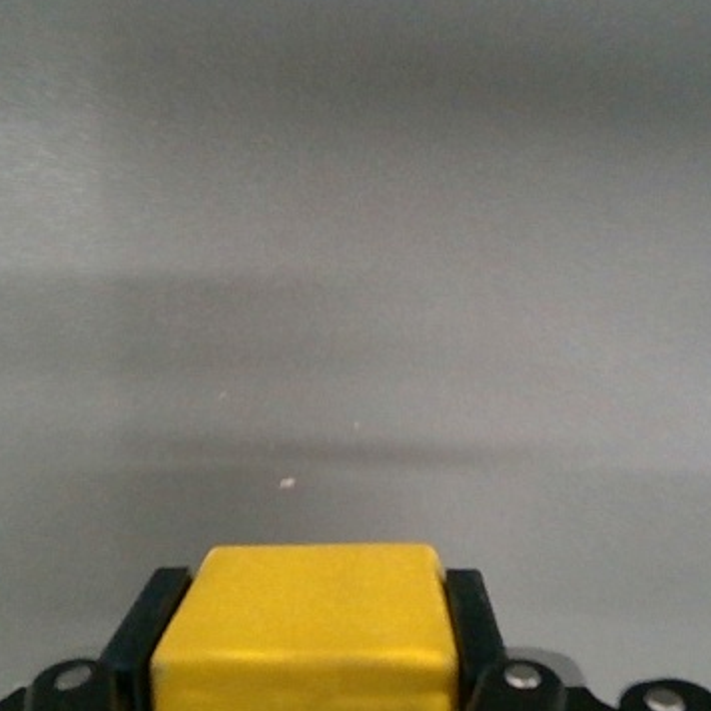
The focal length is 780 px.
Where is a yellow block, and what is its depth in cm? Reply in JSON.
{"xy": [303, 663], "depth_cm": 11.5}
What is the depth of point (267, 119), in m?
0.252
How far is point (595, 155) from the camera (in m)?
0.256
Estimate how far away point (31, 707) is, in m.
0.108
